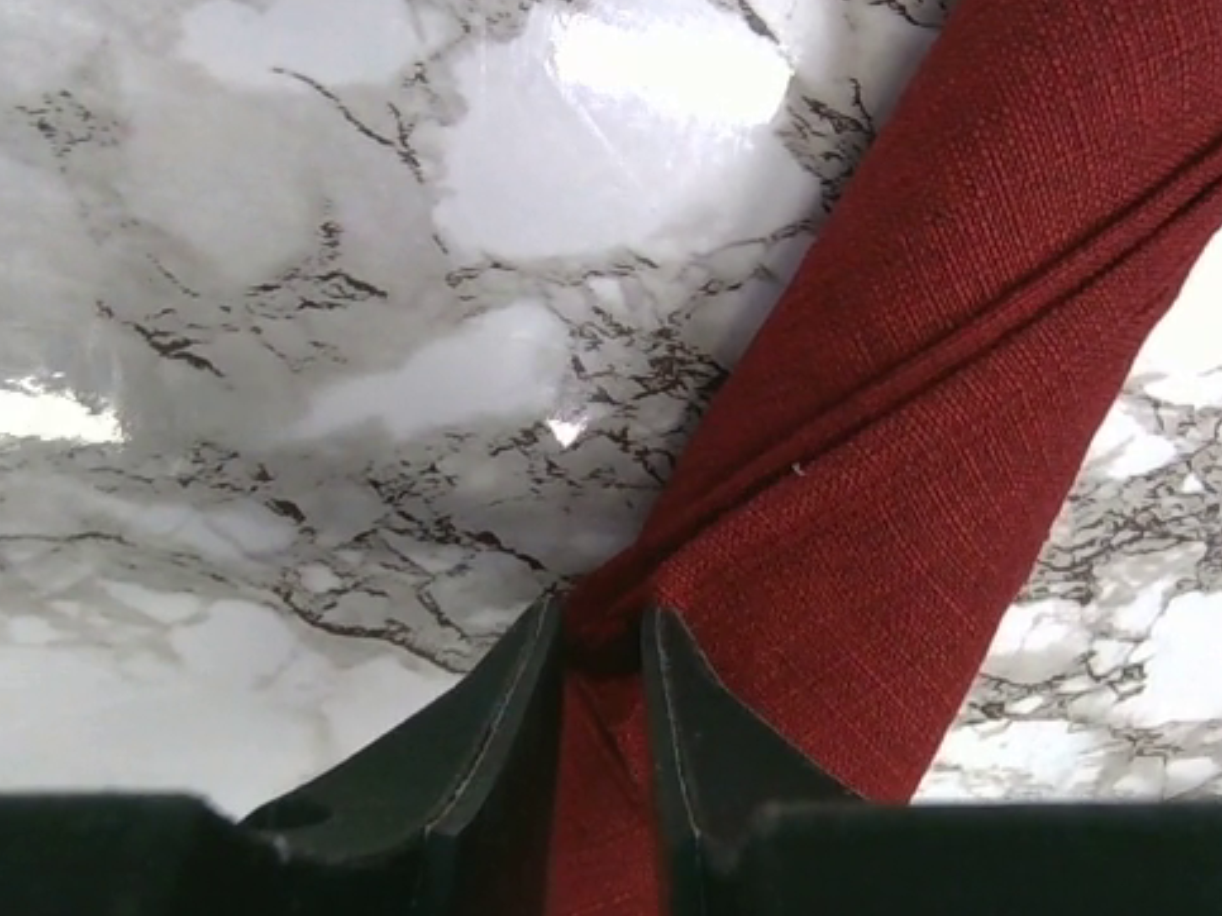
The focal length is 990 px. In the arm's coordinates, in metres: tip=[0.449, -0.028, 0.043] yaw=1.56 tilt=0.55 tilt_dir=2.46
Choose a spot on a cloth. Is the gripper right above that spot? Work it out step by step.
Cloth: pixel (1147, 34)
Where the gripper would land: (590, 610)
Offset right in the image ≈ 0.078 m
Offset up in the image ≈ 0.081 m
Image right, in the arm's axes = (cos(yaw), sin(yaw)) = (cos(1.56), sin(1.56)) = (0.011, 1.000)
Image up, in the arm's axes = (-sin(yaw), cos(yaw)) = (-1.000, 0.011)
Move = offset right × image right + offset up × image up = 0.078 × (0.011, 1.000) + 0.081 × (-1.000, 0.011) = (-0.080, 0.079) m
Goal = tip + move = (0.449, -0.028) + (-0.080, 0.079) = (0.369, 0.051) m
Length of the move = √((-0.080)² + 0.079²) = 0.112 m
Lined up (within 0.02 m)? 0.112 ≥ 0.02, so no
